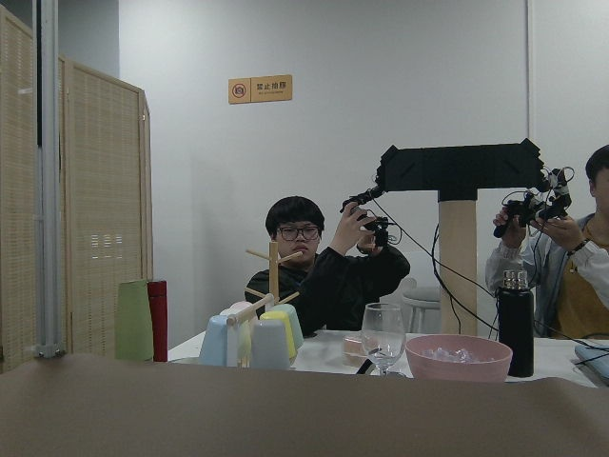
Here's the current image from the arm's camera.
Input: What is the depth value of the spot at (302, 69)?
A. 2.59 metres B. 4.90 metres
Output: A. 2.59 metres
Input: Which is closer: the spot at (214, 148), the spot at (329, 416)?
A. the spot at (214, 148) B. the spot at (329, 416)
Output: B. the spot at (329, 416)
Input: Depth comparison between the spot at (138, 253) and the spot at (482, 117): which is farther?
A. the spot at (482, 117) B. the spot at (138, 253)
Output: A. the spot at (482, 117)
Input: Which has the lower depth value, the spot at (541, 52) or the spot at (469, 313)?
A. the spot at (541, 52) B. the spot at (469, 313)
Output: B. the spot at (469, 313)
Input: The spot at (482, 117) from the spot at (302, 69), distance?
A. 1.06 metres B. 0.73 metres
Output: A. 1.06 metres
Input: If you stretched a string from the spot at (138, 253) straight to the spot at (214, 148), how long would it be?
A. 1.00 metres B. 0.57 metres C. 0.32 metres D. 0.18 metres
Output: A. 1.00 metres
